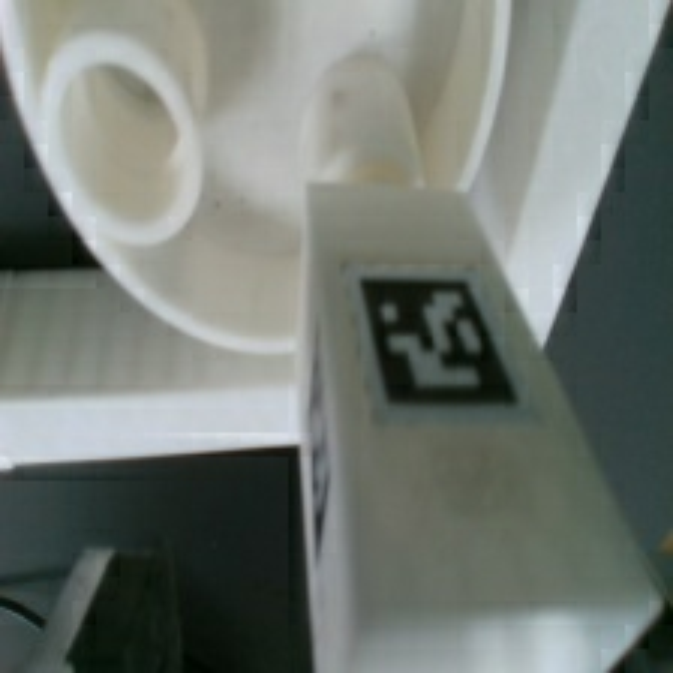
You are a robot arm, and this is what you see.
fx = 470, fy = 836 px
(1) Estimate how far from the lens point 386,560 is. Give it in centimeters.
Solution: 5.2 cm
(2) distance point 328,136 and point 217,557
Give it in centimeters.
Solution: 18.6 cm
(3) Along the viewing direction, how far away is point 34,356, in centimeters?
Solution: 14.5 cm
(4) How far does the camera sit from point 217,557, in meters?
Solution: 0.261 m
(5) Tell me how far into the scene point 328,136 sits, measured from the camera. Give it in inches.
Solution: 4.6 in
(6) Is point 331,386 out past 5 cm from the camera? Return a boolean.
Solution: True
